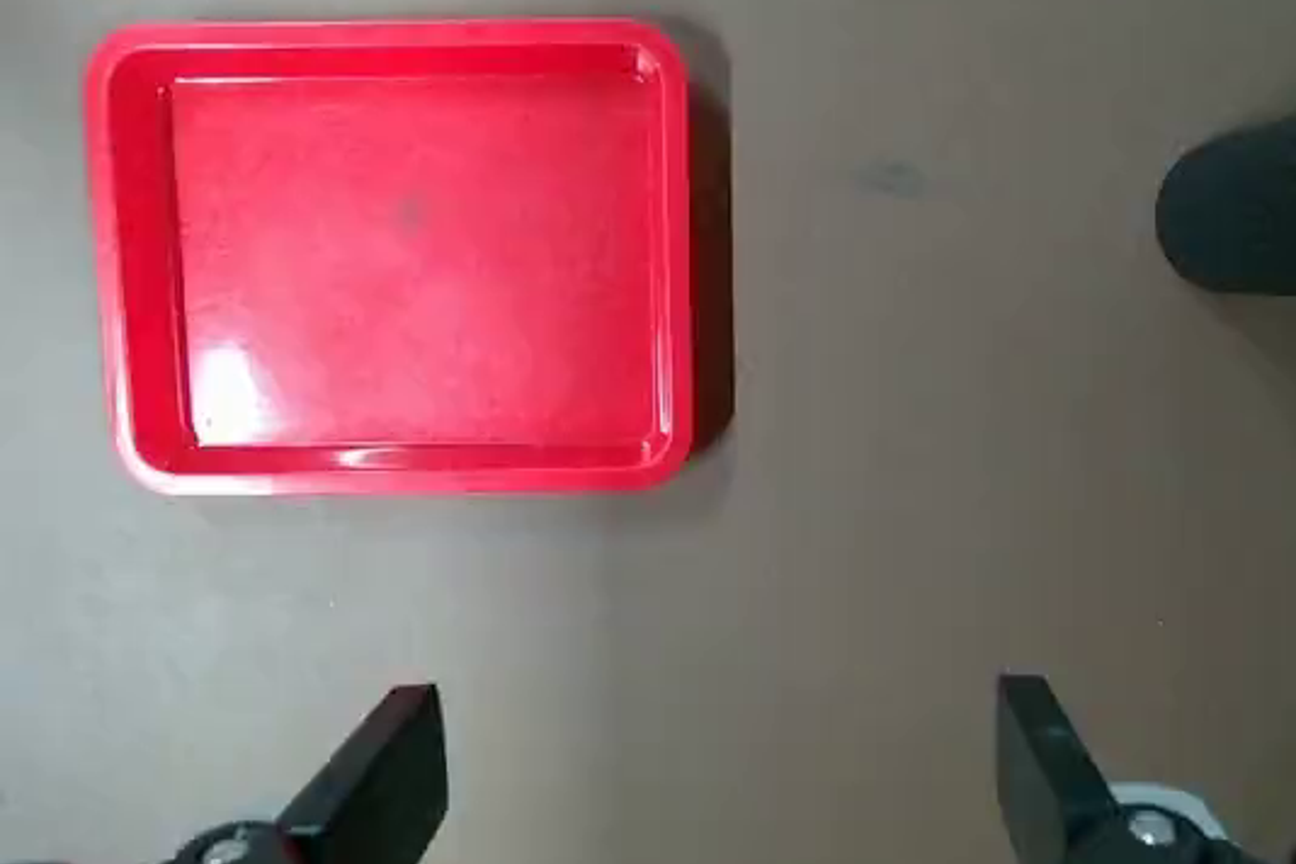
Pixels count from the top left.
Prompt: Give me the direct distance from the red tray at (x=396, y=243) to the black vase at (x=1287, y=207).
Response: The red tray at (x=396, y=243) and the black vase at (x=1287, y=207) sit about 475 millimeters from each other.

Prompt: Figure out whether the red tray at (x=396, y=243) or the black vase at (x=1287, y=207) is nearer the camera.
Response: In the comparison between the black vase at (x=1287, y=207) and the red tray at (x=396, y=243), the closer to the camera is the black vase.

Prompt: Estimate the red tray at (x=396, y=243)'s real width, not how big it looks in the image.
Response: The physical width of the red tray at (x=396, y=243) comes out to 332 millimeters.

